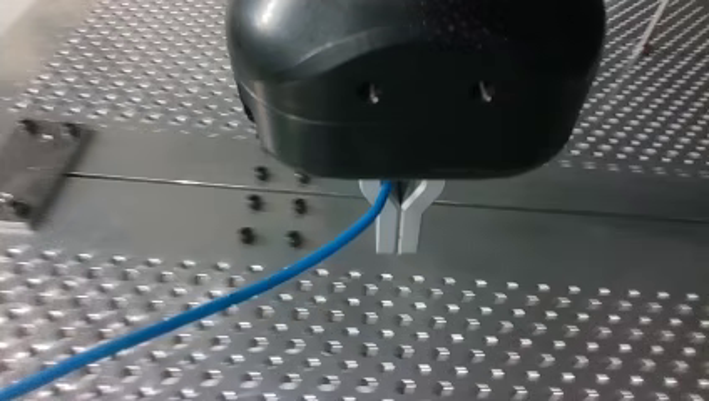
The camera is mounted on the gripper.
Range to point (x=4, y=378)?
about 9.8 inches
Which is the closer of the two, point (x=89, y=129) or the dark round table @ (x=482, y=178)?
The camera can't see the dark round table from here.
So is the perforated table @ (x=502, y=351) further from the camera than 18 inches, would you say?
no
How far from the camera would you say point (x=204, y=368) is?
about 10.3 inches
